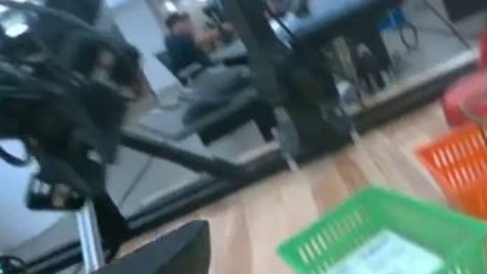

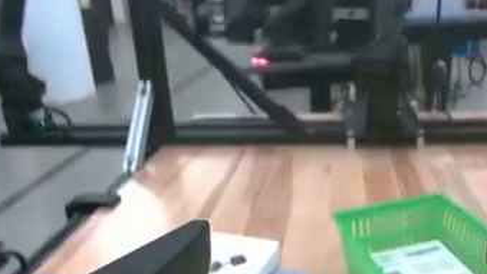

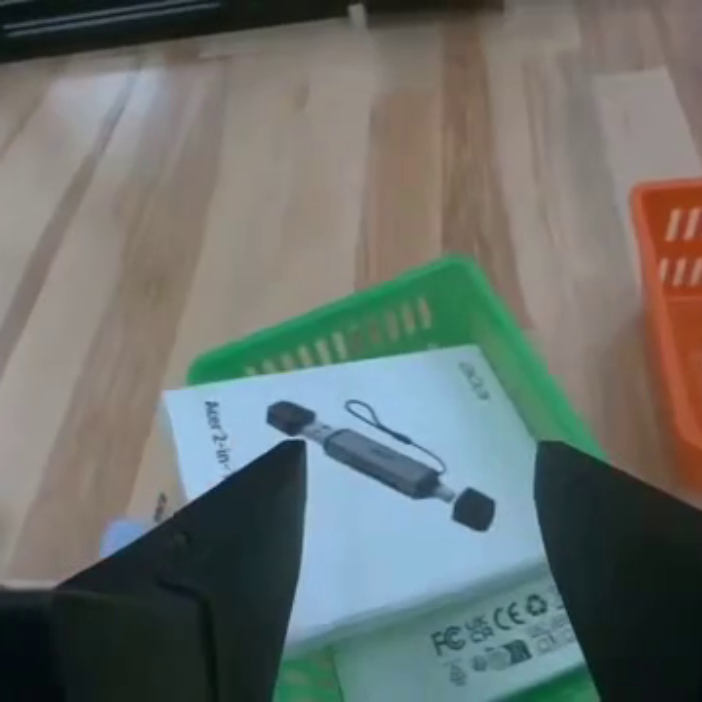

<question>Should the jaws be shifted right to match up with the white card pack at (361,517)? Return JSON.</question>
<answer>{"answer": false}</answer>
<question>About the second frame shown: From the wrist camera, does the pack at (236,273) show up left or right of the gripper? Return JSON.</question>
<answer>{"answer": "left"}</answer>
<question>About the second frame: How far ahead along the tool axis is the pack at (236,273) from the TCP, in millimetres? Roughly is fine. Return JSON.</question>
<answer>{"answer_mm": 194}</answer>
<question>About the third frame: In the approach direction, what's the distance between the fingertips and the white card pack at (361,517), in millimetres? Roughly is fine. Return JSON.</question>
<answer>{"answer_mm": 52}</answer>
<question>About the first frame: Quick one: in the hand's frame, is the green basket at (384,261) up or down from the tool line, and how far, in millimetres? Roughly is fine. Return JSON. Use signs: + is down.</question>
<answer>{"down_mm": 164}</answer>
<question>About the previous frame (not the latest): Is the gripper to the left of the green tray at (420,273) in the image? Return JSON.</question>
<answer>{"answer": true}</answer>
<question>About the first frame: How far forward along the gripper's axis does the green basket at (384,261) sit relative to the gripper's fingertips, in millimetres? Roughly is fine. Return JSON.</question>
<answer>{"answer_mm": 241}</answer>
